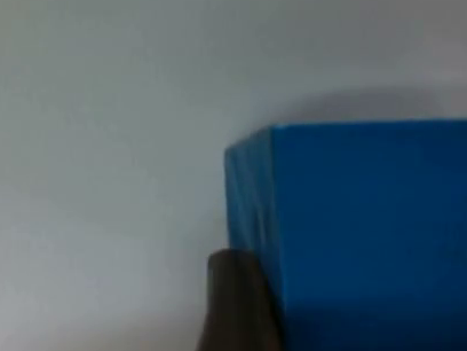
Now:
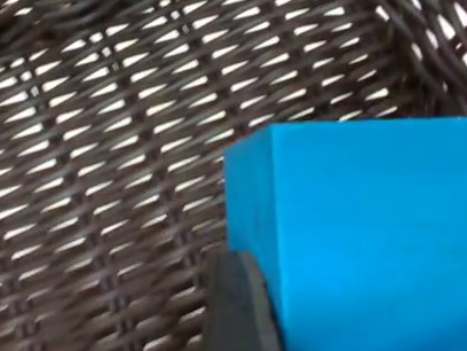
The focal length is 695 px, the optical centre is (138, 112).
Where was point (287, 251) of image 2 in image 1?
moved
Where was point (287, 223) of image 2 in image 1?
moved
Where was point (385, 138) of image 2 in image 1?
moved
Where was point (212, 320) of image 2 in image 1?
on the gripper
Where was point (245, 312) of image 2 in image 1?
on the gripper
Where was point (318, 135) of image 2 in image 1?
moved
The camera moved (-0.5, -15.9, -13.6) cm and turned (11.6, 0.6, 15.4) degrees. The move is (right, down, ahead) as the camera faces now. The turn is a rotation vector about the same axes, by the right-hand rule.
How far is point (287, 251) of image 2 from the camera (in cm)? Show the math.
Match in image 1: it moved, so can't triangulate
Depth ~ 9.9 cm
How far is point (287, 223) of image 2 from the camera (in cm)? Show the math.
Match in image 1: it moved, so can't triangulate
Depth ~ 10.0 cm
